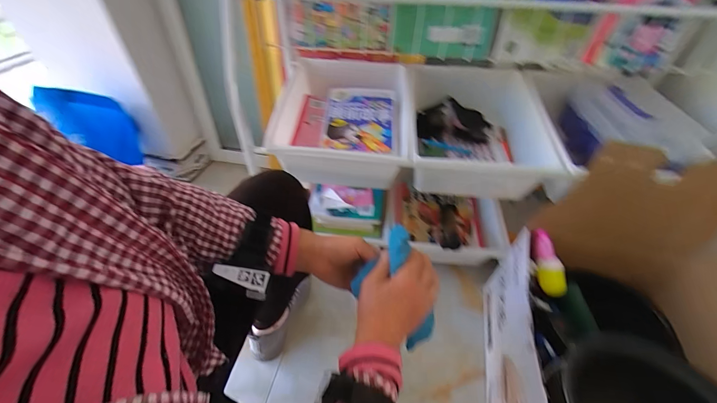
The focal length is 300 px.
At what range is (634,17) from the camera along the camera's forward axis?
490mm

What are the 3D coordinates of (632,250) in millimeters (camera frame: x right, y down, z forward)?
(562, 100, 621)

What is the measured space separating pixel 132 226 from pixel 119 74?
2.721 ft

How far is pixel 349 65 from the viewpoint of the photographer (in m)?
0.768

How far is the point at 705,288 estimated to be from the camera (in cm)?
56.5

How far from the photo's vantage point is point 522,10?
48.3 centimetres

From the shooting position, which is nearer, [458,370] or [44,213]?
[44,213]

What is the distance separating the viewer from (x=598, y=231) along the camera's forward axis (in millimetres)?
636

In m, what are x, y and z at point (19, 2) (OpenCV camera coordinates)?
(-0.751, -0.441, 0.671)

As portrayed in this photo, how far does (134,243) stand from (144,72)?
3.083 feet

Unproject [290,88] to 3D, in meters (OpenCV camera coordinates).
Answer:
(-0.187, -0.310, 0.832)

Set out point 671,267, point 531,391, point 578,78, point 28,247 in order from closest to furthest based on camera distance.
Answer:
point 28,247
point 531,391
point 671,267
point 578,78

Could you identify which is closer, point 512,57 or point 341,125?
point 512,57

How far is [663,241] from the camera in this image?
584mm

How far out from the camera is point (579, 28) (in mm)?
512

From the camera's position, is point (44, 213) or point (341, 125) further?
point (341, 125)

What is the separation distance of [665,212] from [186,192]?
2.599ft

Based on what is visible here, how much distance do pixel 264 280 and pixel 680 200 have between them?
710 mm

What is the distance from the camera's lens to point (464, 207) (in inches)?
34.71

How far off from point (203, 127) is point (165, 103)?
12.7 cm

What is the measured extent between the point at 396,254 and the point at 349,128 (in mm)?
385

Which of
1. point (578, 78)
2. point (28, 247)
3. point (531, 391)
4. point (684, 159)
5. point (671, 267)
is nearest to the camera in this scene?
point (28, 247)

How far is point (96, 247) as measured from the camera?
0.658 feet
